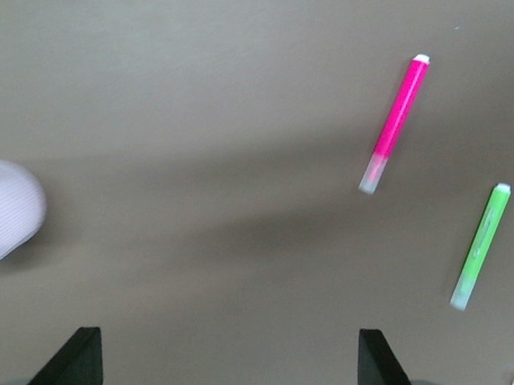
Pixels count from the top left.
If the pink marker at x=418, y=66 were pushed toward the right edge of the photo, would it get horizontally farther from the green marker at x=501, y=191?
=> No
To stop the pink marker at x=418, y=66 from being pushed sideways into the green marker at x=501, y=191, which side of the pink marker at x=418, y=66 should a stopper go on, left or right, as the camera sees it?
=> Right
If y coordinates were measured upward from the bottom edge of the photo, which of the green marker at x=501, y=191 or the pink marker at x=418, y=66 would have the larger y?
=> The pink marker
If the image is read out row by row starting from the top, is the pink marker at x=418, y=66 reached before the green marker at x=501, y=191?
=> Yes
